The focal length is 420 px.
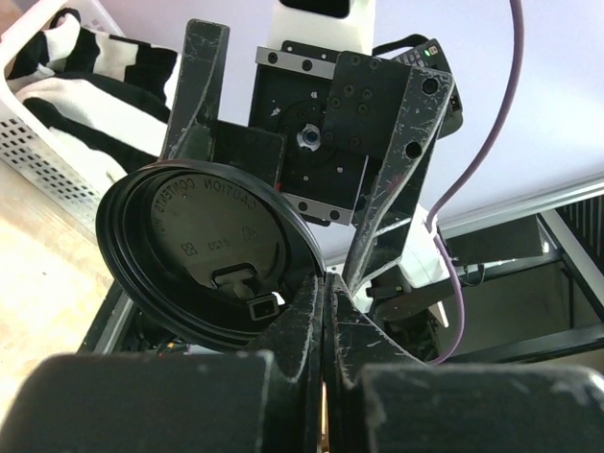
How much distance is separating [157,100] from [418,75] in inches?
17.10

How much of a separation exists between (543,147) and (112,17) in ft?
2.524

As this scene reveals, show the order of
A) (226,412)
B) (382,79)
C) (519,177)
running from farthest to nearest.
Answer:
(519,177), (382,79), (226,412)

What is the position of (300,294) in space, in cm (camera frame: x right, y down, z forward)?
(0.0, 1.9, 11.7)

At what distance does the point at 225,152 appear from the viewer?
24.3 centimetres

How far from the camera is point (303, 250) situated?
152 millimetres

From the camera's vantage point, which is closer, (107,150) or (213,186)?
(213,186)

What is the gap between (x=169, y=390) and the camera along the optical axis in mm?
32

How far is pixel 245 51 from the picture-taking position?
26.60 inches

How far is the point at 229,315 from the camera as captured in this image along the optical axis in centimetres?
17.9

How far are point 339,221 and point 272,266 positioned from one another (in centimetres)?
9.4

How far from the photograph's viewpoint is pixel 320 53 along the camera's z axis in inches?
8.96

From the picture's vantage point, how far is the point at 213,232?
160 millimetres

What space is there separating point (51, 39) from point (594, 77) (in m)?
0.807

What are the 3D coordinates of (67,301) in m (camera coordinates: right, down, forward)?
(-0.282, 0.091, 0.511)

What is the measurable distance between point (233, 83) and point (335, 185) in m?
0.534

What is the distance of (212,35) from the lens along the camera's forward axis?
0.216m

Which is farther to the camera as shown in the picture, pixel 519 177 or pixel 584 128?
pixel 519 177

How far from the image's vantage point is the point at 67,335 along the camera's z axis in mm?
497

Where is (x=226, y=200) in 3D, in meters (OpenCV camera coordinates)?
(-0.027, -0.009, 0.151)

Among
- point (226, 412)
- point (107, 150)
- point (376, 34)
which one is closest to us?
point (226, 412)

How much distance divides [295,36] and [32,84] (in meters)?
0.367
